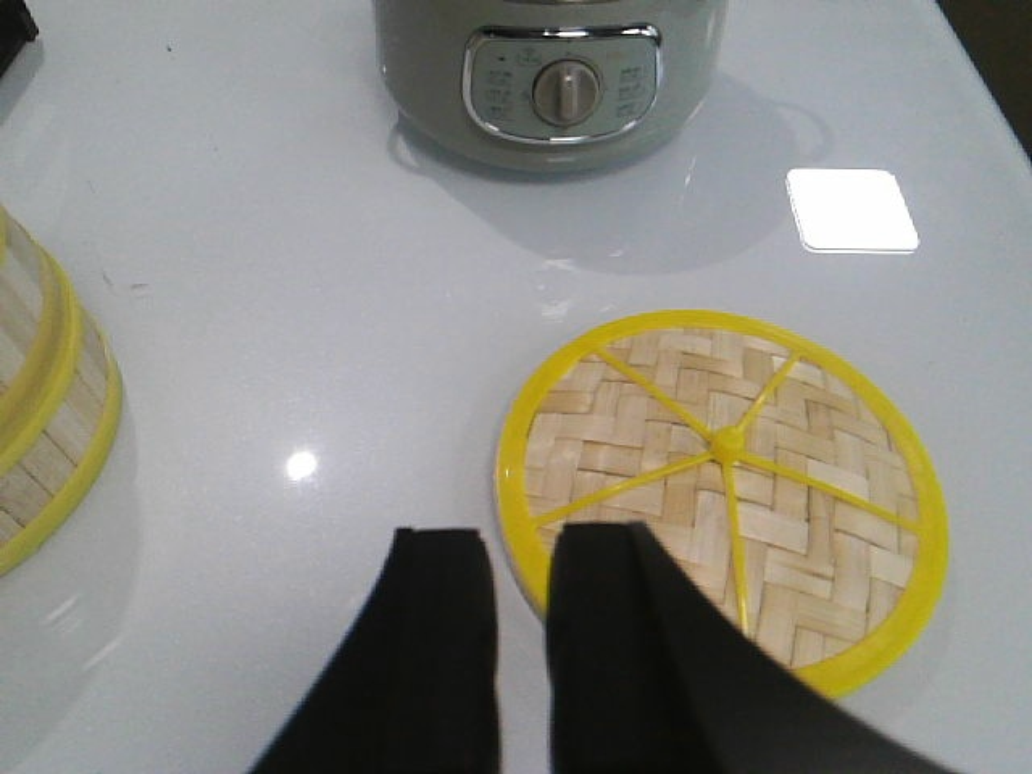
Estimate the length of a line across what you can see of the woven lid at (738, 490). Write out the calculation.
Physical size ≈ 21.7 cm
Endpoints: (506, 422), (945, 552)
Apparent size = √((945 − 506)² + (552 − 422)²) = 458 px
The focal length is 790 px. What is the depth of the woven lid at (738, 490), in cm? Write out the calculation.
Depth = focal length × physical size ÷ apparent size = 790 × 21.7 ÷ 458 = 37.4 cm
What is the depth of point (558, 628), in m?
0.097
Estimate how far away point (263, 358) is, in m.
0.462
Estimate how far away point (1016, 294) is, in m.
0.500
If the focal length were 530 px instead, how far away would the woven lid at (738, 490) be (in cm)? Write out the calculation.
Depth = focal length × physical size ÷ apparent size = 530 × 21.7 ÷ 458 = 25.1 cm
